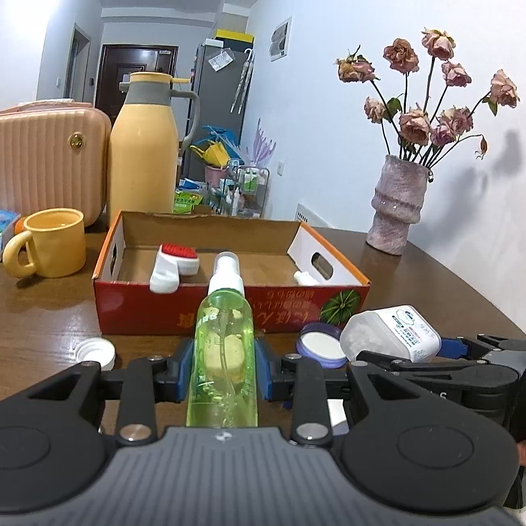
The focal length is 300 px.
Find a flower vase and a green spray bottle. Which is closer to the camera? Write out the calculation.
Flower vase: at (396, 202), depth ≈ 62.8 cm
Green spray bottle: at (223, 344), depth ≈ 13.5 cm
Depths: 13.5 < 62.8
Closer: green spray bottle
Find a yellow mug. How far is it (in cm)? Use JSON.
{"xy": [49, 243], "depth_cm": 36.6}
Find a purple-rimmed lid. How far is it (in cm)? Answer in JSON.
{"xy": [323, 344], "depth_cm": 34.6}
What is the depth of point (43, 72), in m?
1.911
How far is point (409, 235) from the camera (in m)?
0.851
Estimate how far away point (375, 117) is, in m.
0.608
